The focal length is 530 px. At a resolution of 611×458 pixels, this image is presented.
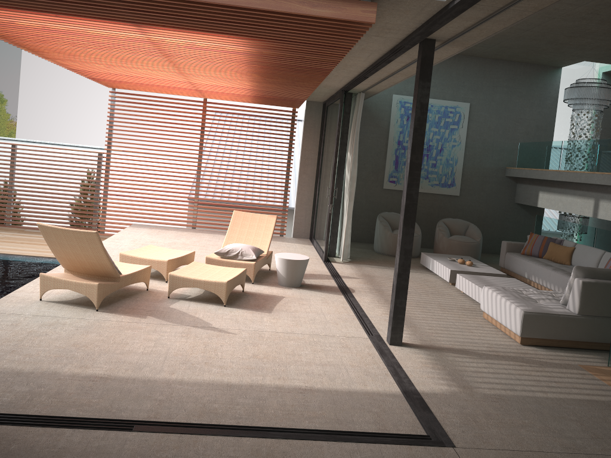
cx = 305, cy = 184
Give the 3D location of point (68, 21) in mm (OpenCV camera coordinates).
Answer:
(-2228, -1536, 4966)

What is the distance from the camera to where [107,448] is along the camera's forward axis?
293 cm

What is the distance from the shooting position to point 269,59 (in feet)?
19.1

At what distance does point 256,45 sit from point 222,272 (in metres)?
2.76

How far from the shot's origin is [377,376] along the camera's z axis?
436 cm

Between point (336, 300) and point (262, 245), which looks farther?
point (262, 245)

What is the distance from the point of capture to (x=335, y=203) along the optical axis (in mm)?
9401

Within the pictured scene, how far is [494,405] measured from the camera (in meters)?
3.98

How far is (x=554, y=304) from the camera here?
228 inches

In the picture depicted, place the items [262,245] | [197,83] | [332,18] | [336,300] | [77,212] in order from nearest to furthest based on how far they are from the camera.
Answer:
[332,18] < [336,300] < [262,245] < [197,83] < [77,212]

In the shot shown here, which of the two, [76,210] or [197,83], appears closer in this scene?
[197,83]

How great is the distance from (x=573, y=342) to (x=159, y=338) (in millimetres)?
4210

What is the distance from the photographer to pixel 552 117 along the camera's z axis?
1178 centimetres

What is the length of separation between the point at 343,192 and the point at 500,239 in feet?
14.8

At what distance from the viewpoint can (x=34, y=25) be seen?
17.2 ft

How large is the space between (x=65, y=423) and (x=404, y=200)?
3.30m

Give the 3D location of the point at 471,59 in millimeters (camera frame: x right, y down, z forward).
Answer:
(3636, -2746, 11539)

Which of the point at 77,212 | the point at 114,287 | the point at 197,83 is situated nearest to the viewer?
the point at 114,287

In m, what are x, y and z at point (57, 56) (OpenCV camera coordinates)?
(-3.39, -1.75, 7.20)

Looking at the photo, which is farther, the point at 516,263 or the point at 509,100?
the point at 509,100

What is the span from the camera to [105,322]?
5.00 m

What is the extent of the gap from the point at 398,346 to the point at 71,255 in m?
3.44

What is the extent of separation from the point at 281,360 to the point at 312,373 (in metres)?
0.33
